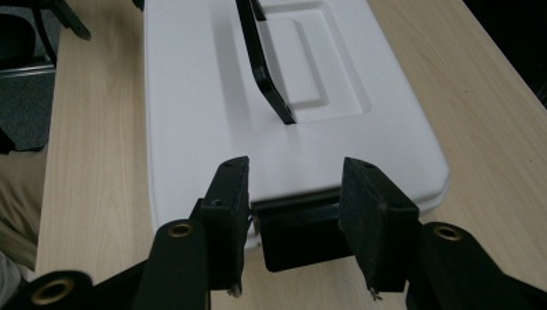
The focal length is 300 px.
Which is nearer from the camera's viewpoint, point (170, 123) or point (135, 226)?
point (170, 123)

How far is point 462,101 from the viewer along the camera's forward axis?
1.264 ft

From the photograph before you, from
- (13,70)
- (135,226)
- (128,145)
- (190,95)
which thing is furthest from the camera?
(13,70)

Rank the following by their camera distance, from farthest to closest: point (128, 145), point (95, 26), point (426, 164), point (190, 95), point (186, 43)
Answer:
1. point (95, 26)
2. point (128, 145)
3. point (186, 43)
4. point (190, 95)
5. point (426, 164)

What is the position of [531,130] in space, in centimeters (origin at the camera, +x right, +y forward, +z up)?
(31.3, 37.0, 3.0)

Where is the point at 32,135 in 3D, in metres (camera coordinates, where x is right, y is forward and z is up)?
(-0.878, 1.059, 0.070)

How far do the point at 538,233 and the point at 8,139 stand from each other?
81.6 cm

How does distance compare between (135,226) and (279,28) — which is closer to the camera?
(279,28)

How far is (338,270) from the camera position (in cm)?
28.7

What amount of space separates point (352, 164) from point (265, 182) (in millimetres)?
81

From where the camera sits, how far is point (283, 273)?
0.28 m

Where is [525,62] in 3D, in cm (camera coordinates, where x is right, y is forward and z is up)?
(105.6, 127.9, 38.7)

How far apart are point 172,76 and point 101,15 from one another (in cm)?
31.0

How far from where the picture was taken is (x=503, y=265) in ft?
0.98

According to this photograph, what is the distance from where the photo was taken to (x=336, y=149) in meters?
0.18

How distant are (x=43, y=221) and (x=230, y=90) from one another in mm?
247

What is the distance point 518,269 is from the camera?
0.973 feet

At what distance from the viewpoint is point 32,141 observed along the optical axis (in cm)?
105.1

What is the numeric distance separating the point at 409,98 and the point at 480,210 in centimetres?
19.7

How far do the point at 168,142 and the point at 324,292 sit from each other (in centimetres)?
19.9

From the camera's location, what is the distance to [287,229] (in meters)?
0.16

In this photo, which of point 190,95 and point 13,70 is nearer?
point 190,95

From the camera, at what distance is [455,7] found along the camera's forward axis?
465 mm
